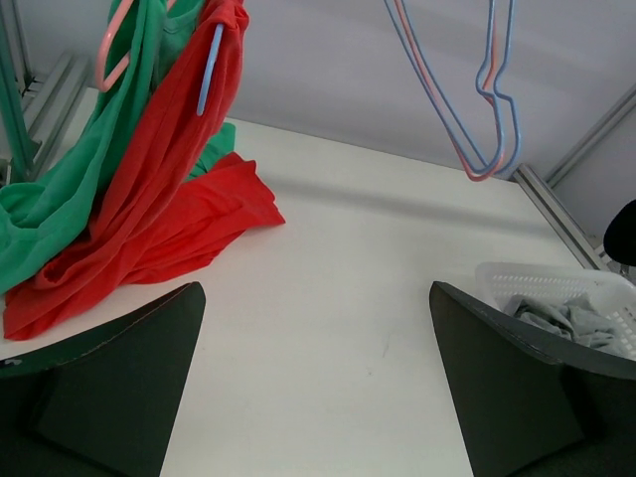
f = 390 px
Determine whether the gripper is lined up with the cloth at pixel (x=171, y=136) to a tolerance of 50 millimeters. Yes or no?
no
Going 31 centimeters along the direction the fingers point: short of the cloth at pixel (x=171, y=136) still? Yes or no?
no
